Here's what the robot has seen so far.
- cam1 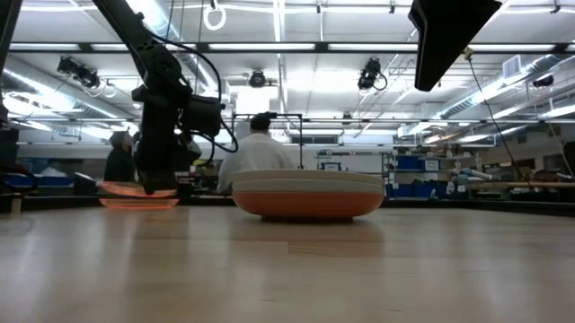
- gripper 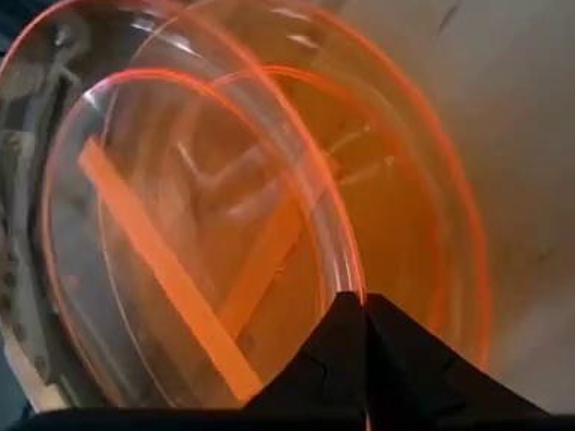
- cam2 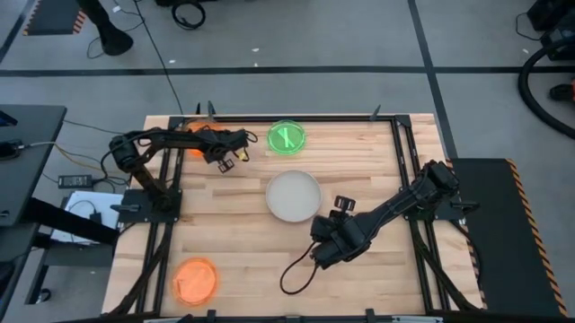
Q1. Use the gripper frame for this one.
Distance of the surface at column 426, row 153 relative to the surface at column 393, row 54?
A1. 2.6 centimetres.

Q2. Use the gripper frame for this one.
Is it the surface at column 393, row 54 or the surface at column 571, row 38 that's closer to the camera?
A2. The surface at column 571, row 38.

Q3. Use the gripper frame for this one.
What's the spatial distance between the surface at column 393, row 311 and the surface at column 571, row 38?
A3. 6.7 centimetres.

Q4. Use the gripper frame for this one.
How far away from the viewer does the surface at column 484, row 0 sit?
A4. 10.5 centimetres.

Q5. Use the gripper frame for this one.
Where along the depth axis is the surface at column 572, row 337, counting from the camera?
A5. 10.5 centimetres.

